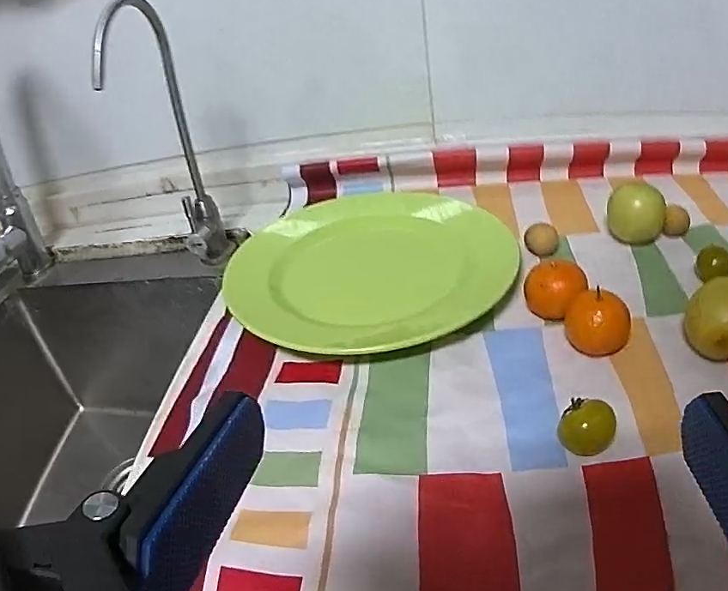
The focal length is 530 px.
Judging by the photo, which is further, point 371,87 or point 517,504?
point 371,87

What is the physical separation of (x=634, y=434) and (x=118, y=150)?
23.20 inches

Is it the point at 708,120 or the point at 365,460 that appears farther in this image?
the point at 708,120

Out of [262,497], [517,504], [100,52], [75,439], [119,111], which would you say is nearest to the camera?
[517,504]

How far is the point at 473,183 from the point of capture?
50.3 centimetres

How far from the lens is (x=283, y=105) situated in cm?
50.7

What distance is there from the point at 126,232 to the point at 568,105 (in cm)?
50.0

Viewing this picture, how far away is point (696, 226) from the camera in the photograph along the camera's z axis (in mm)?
377

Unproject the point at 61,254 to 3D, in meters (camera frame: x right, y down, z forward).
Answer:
(-0.377, -0.040, 0.572)

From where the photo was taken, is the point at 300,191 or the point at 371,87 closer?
the point at 371,87

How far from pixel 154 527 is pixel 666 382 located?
27.3cm

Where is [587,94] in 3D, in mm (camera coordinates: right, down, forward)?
(214, -196, 453)

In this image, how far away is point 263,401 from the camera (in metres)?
0.31

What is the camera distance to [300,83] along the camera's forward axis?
49.1cm

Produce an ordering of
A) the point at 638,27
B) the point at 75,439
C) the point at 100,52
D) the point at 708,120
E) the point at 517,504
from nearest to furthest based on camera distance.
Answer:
the point at 517,504, the point at 100,52, the point at 638,27, the point at 708,120, the point at 75,439

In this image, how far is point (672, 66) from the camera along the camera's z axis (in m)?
0.42

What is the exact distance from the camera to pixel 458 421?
10.68 inches

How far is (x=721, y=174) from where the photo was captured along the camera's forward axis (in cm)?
44.5

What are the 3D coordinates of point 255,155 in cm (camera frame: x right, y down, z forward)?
(-11.9, -14.5, 54.0)

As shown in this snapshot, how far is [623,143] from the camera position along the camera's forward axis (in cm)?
45.0

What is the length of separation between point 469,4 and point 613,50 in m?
0.15

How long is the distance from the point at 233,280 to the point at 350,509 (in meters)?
0.20

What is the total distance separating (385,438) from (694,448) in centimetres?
19.0
